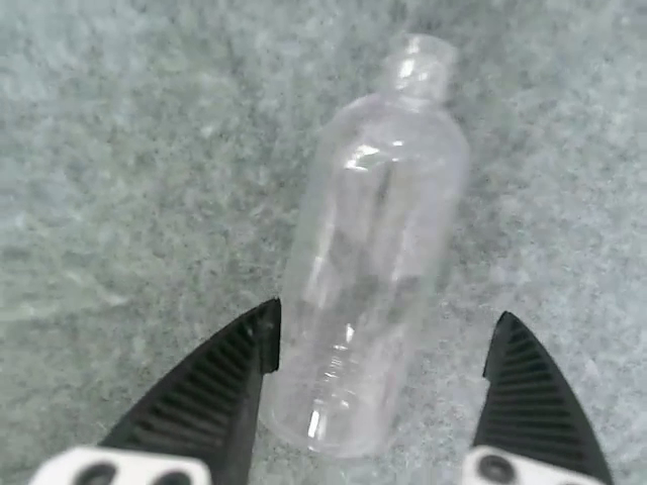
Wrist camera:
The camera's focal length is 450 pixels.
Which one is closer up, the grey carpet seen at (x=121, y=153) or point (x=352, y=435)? the grey carpet seen at (x=121, y=153)
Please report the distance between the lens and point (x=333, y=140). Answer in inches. approximately 6 in
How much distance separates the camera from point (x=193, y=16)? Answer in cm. approximately 13 cm
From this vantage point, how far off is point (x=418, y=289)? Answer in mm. approximately 157 mm
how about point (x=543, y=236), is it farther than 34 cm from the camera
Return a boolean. false
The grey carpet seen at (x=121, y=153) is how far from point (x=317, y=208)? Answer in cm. approximately 6 cm
